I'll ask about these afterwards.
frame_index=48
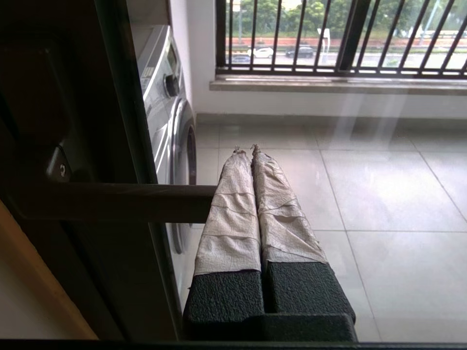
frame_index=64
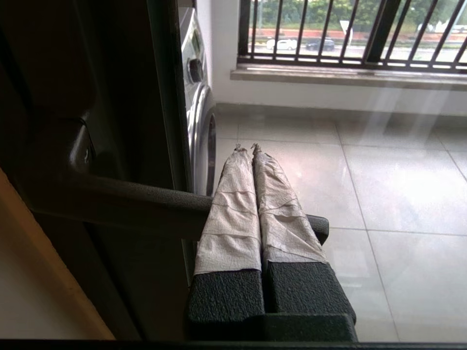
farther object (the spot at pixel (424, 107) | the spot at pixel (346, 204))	The spot at pixel (424, 107).
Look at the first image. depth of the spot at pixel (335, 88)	1.90m.
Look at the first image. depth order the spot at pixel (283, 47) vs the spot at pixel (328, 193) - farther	The spot at pixel (283, 47).
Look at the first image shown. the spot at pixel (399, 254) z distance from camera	1.40m.
